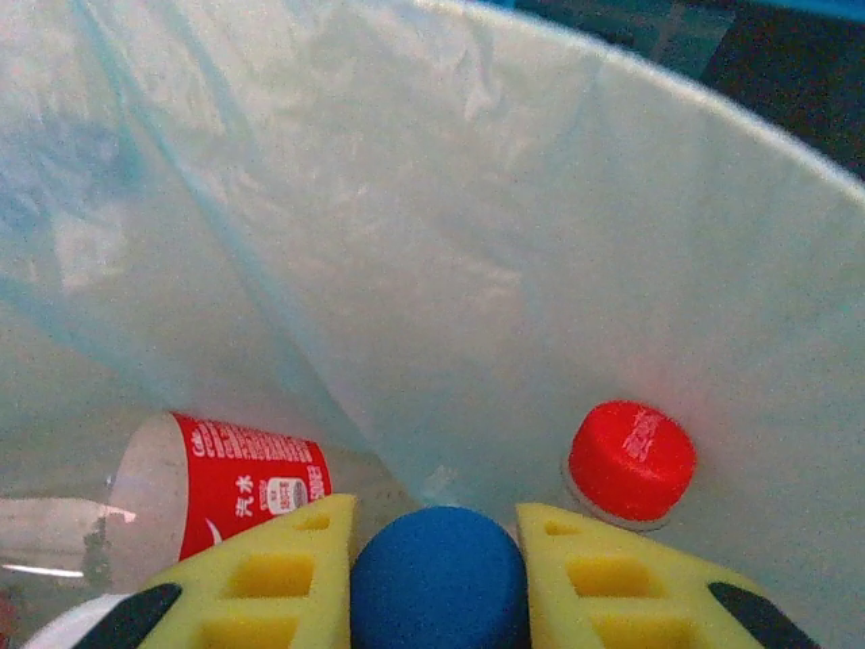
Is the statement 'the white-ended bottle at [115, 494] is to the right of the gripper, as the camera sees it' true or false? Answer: false
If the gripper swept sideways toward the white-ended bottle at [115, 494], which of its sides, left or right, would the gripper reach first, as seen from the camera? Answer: right
